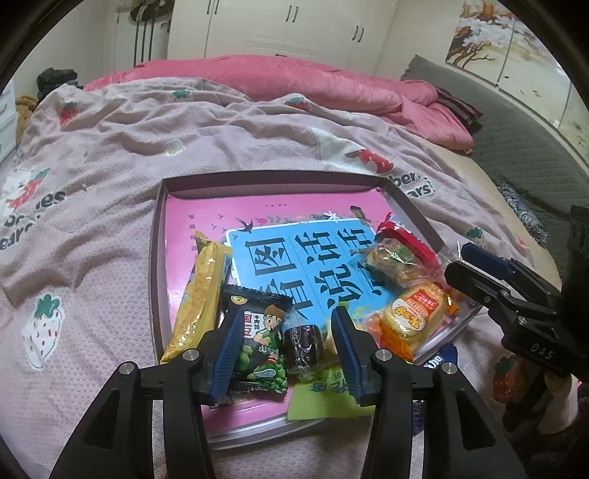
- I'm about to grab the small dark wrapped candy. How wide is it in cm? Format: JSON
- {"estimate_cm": 2.4}
